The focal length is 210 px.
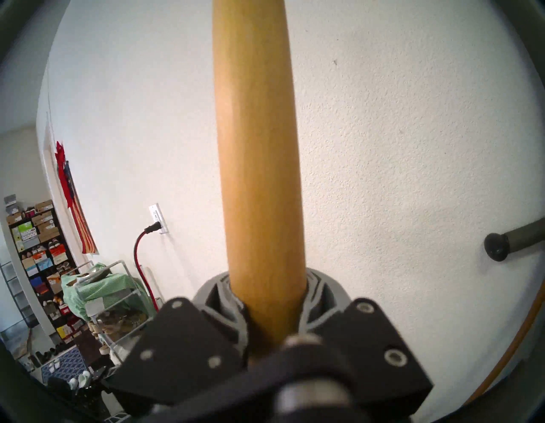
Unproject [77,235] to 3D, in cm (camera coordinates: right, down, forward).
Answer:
(-215.0, 30.8, 199.3)

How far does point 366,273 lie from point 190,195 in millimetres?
512

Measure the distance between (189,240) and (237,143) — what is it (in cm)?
67.6

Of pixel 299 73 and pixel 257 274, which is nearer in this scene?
pixel 257 274

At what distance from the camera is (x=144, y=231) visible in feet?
2.303

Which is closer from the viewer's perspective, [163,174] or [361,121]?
[361,121]

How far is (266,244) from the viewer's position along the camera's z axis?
0.267 ft

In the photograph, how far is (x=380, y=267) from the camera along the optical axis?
390mm

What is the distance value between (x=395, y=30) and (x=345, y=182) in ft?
0.864

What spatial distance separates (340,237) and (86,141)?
1314mm

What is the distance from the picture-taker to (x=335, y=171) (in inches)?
14.99

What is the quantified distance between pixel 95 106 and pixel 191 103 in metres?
0.702

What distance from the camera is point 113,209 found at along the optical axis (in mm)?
970

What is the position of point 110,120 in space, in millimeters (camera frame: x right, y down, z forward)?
(-651, -356, 752)

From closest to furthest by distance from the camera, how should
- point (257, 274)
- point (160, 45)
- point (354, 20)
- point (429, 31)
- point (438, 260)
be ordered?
1. point (257, 274)
2. point (429, 31)
3. point (354, 20)
4. point (438, 260)
5. point (160, 45)

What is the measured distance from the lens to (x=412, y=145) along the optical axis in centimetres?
30.5

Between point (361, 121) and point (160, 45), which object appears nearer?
point (361, 121)

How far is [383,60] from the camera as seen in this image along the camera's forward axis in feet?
0.937

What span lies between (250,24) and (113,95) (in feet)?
3.062

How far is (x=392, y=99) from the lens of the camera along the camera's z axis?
300mm

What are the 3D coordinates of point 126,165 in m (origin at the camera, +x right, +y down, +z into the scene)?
(-0.574, -0.169, 0.773)

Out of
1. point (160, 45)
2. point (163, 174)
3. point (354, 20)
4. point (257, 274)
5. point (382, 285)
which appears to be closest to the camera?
point (257, 274)

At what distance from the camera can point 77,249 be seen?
209.0 centimetres
